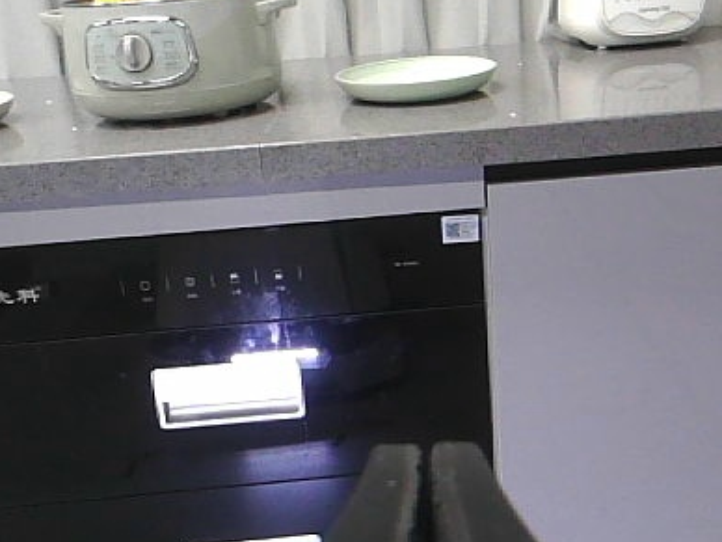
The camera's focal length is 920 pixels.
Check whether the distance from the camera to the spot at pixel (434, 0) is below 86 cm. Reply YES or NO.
NO

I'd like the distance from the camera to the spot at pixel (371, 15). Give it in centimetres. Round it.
Roughly 154 cm from the viewpoint.

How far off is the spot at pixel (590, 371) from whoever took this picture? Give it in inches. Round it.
About 41 in from the camera.

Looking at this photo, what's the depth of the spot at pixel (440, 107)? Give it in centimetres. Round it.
Depth: 105 cm.

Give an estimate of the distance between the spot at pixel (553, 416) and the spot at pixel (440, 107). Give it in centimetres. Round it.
I'd say 38 cm.

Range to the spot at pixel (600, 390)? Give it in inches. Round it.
Somewhere near 41 in.

